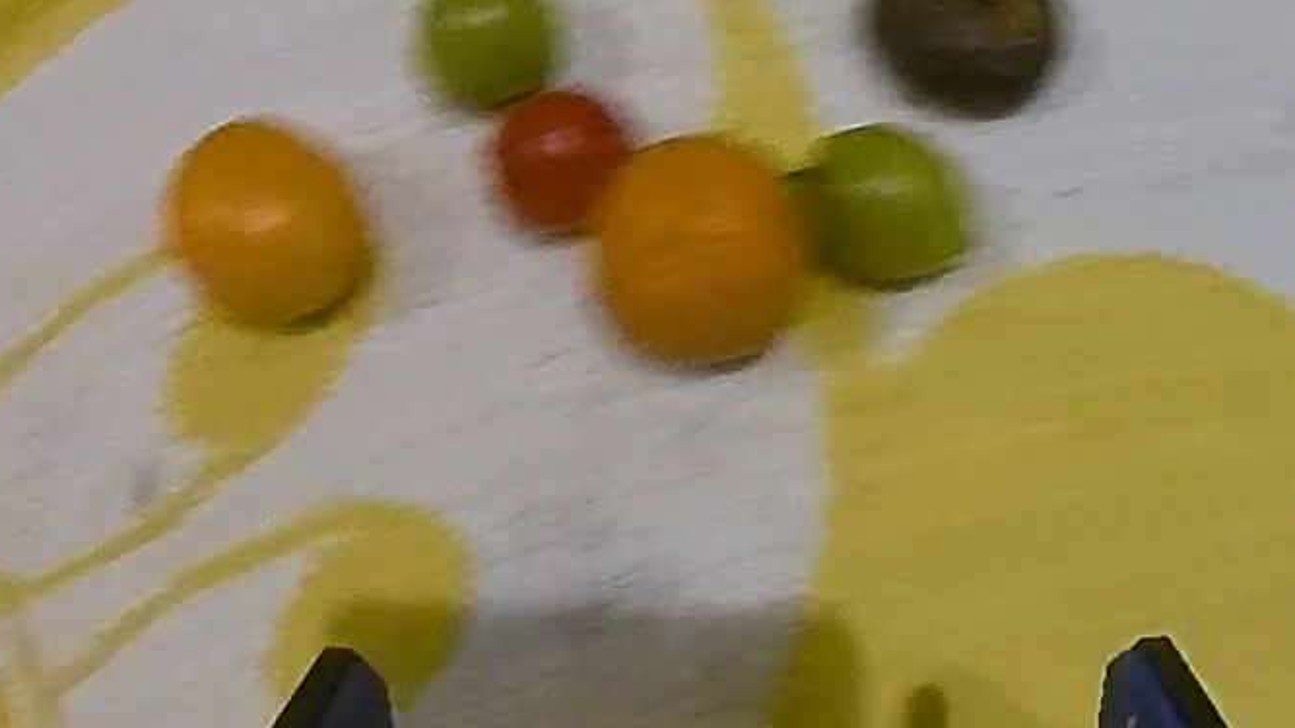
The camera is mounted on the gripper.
The orange fruit @ 697,228 is approximately 3.5 cm in width.
The distance separating the red tomato @ 558,148 and the dark brown fruit @ 956,16 is roughly 8.1 cm.
